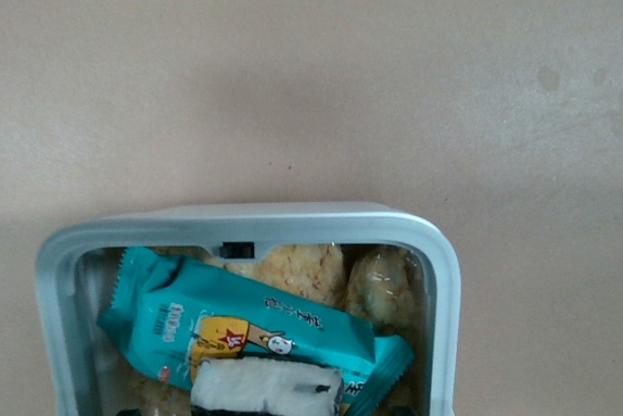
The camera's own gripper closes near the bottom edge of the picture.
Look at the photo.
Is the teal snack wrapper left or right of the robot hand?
Left.

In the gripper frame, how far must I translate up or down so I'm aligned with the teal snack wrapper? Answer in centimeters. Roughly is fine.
Just 4 cm up.

